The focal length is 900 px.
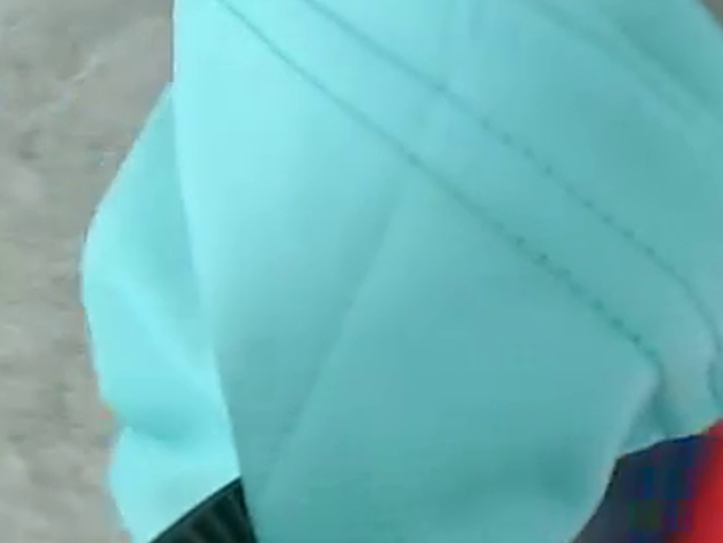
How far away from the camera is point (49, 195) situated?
0.240 metres

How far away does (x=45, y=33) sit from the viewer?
0.235 m

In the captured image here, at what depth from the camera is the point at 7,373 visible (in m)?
0.245

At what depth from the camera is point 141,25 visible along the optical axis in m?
0.233

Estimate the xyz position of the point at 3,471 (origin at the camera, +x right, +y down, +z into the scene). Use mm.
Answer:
(-96, 54, 247)

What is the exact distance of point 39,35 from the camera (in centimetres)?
23.5

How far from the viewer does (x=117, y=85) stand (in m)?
0.235

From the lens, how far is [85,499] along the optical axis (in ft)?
0.811

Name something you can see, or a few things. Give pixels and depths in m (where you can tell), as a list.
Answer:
- blue shirt (659, 499): 0.209 m
- teal shirt (425, 319)

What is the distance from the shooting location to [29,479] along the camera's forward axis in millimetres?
247

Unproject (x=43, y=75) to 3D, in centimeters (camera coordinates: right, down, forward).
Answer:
(-7.9, -4.8, 23.6)
